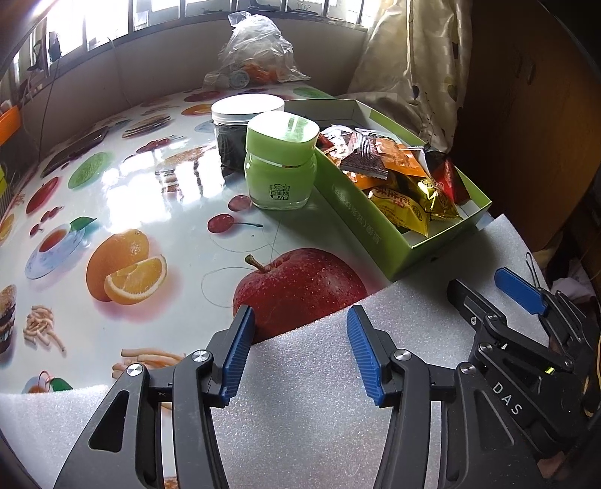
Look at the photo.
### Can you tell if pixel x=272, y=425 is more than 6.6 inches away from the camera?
No

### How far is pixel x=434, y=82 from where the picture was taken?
It's about 405 millimetres away.

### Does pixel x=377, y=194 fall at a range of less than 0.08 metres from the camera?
No

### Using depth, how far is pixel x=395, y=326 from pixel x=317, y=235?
Close to 78 millimetres.

